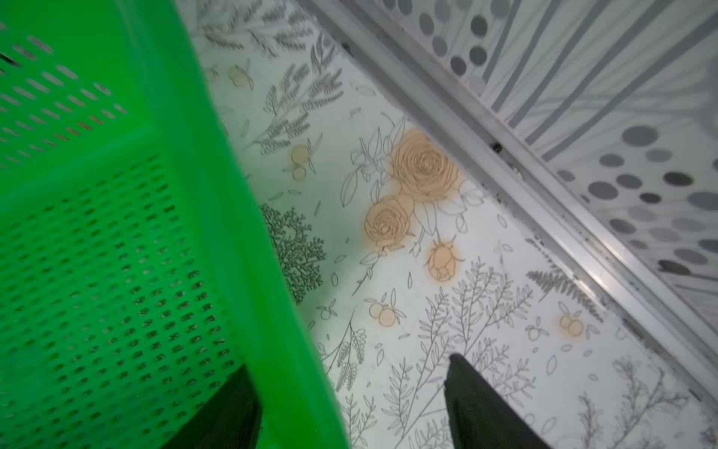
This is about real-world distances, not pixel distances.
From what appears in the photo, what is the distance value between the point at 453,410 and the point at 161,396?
152 mm

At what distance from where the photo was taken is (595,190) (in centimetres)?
18.1

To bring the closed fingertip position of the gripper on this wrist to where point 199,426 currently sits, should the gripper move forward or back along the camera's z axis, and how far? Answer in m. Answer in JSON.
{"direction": "back", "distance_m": 0.033}

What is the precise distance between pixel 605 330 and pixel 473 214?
0.098 meters

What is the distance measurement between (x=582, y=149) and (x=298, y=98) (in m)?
0.190

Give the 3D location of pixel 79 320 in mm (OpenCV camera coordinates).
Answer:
(-163, 53, 148)

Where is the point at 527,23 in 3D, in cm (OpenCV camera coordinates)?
(9.5, -10.3, 13.8)

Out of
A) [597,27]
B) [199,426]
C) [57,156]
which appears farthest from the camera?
[57,156]

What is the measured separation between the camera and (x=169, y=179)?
0.156 m

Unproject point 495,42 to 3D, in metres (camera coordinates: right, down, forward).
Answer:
(0.089, -0.107, 0.158)

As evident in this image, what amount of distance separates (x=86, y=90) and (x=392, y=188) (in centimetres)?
16.0

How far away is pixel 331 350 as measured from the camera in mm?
151

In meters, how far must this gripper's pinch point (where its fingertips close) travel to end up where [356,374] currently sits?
0.064

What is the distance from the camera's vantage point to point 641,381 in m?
0.144

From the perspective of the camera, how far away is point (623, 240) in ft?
0.630

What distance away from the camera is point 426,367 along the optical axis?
0.149m

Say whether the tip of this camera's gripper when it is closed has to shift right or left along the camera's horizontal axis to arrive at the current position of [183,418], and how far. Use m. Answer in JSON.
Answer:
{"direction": "left", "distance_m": 0.094}

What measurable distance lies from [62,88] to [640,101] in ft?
0.917

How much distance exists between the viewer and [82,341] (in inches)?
5.78

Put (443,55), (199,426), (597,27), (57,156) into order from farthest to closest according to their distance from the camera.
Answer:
(443,55)
(57,156)
(597,27)
(199,426)

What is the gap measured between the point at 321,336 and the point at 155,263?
0.106 metres

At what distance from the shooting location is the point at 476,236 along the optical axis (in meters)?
0.152

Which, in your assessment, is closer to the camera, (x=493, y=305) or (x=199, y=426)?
(x=199, y=426)

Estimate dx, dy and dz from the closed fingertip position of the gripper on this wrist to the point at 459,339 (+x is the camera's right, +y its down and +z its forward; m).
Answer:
(0.061, 0.013, 0.054)

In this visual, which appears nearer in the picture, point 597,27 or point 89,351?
point 597,27

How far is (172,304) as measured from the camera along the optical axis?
0.477 feet

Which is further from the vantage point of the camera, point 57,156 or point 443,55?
point 443,55
